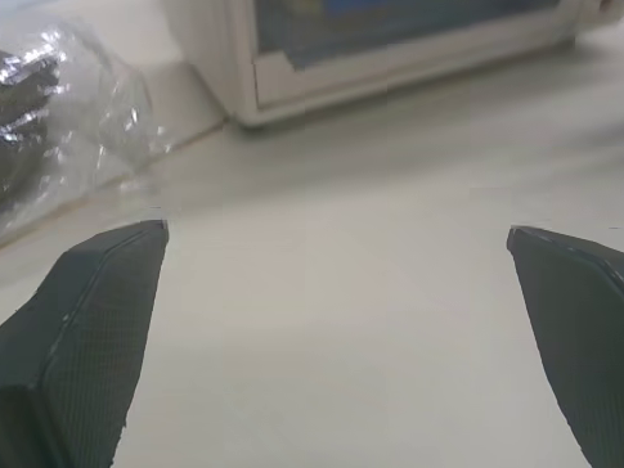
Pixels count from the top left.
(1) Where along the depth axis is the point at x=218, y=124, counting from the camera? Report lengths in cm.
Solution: Looks like 32.4 centimetres.
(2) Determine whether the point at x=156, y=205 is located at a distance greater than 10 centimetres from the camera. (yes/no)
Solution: yes
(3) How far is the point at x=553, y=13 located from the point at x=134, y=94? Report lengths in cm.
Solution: About 29.0 centimetres, straight-line.
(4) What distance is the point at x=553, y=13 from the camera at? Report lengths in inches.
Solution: Its depth is about 13.7 inches.
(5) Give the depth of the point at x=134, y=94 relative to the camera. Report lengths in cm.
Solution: Maybe 30.9 centimetres.
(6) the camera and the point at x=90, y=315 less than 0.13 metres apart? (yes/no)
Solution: yes
